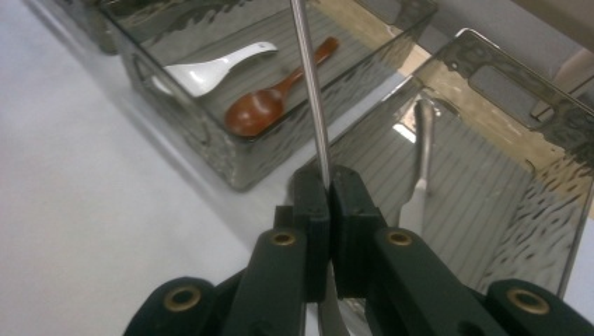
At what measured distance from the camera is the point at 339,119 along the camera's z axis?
301 millimetres

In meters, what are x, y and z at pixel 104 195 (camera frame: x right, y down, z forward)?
(-0.142, 0.020, 0.224)

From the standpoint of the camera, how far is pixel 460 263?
0.251m

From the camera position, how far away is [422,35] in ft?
1.127

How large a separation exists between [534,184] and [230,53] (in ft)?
1.068

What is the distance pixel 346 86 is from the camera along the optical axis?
248mm

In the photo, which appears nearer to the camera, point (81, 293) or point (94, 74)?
point (81, 293)

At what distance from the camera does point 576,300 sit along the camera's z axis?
0.261 m

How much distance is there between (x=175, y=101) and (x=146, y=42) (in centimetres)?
8.8

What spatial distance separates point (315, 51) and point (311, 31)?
4.1cm

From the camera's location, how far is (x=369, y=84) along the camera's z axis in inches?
11.92

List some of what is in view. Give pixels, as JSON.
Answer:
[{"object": "metal utensil", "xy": [308, 84]}]

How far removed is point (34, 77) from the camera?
260 millimetres

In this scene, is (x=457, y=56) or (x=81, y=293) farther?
(x=457, y=56)

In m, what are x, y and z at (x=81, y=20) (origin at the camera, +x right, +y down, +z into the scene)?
(-0.192, -0.133, 0.270)

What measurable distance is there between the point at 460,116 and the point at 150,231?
1.070 feet

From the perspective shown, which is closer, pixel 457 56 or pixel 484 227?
pixel 484 227

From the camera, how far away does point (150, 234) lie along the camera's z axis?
217 mm
